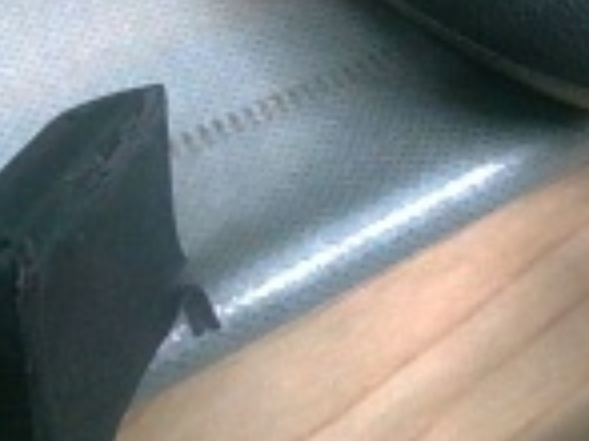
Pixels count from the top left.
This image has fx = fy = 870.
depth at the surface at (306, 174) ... 114 mm
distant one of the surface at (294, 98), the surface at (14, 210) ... The surface at (294, 98)
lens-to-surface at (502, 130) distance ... 113 mm
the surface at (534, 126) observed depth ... 113 mm
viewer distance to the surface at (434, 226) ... 110 mm
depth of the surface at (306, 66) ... 123 mm
